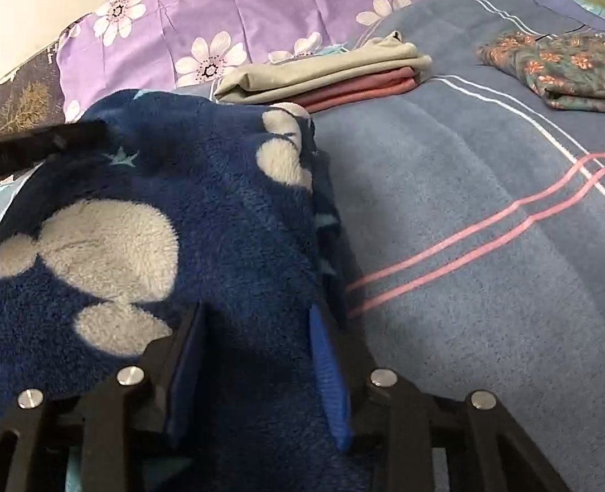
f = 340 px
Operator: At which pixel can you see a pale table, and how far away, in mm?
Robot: No pale table visible
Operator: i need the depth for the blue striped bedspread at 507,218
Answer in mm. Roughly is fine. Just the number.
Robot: 161
